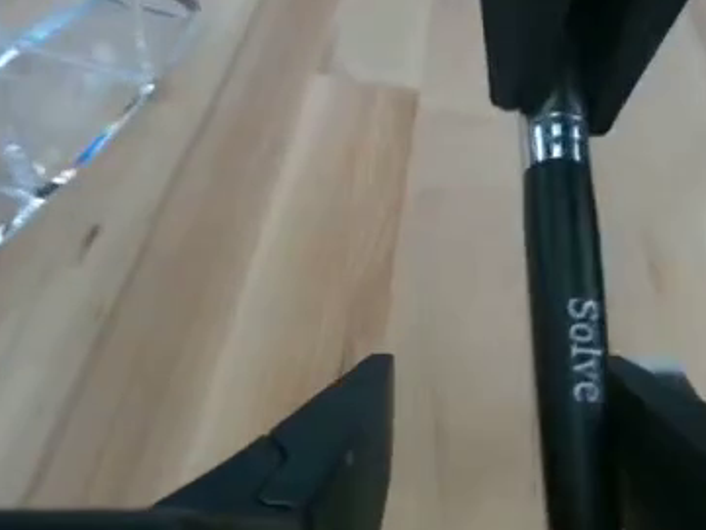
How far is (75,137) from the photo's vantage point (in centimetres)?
23.9

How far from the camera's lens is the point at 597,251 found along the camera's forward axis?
0.296 feet

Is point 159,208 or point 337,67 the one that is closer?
point 159,208

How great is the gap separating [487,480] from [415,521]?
0.072 feet

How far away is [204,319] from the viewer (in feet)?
0.627

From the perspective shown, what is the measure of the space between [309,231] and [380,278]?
0.098ft

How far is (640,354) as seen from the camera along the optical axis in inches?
7.35

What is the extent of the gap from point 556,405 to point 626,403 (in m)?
0.011

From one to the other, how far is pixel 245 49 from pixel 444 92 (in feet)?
0.285

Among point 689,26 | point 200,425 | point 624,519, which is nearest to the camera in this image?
point 624,519

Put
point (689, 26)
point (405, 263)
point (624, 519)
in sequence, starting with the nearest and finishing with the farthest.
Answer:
point (624, 519)
point (405, 263)
point (689, 26)

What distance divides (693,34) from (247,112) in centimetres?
23.4

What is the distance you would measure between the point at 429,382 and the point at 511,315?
0.036 meters

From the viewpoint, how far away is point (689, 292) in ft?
0.664

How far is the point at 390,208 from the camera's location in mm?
223

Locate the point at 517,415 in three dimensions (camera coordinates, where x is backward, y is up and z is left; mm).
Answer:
(-173, -42, -46)

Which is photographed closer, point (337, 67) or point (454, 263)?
point (454, 263)

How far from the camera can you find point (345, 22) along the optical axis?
11.74 inches

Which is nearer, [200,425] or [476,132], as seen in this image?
[200,425]

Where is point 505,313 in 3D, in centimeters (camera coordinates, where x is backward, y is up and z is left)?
(-19.5, -1.5, -4.8)

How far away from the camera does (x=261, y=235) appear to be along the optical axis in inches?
8.37

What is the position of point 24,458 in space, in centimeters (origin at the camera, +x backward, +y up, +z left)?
(-16.4, -4.7, 7.9)

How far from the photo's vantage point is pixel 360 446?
78mm
